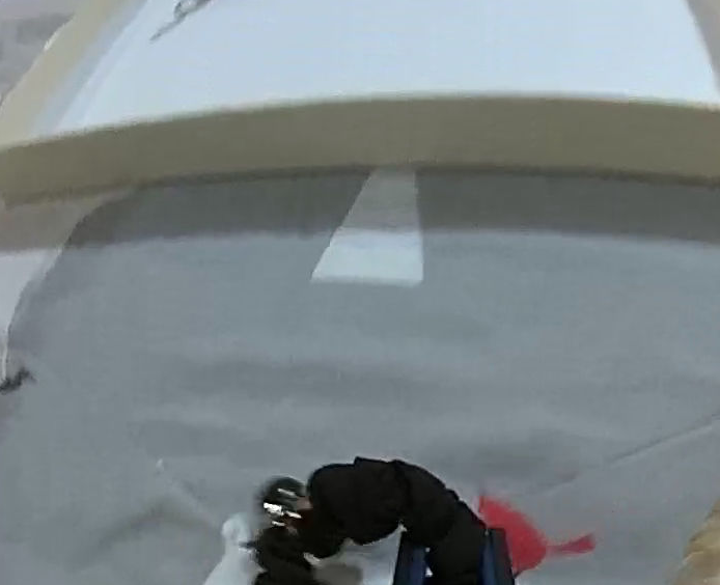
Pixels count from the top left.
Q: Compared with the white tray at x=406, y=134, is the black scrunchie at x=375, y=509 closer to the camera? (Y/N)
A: Y.
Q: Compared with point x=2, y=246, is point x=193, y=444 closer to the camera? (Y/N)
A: Y.
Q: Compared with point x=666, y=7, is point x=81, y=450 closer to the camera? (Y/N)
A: Y.
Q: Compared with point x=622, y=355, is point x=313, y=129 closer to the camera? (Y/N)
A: N.
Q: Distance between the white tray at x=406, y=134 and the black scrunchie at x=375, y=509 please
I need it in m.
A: 0.135 m.
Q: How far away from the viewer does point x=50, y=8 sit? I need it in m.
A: 0.419 m.
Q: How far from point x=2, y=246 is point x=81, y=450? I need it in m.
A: 0.124 m.
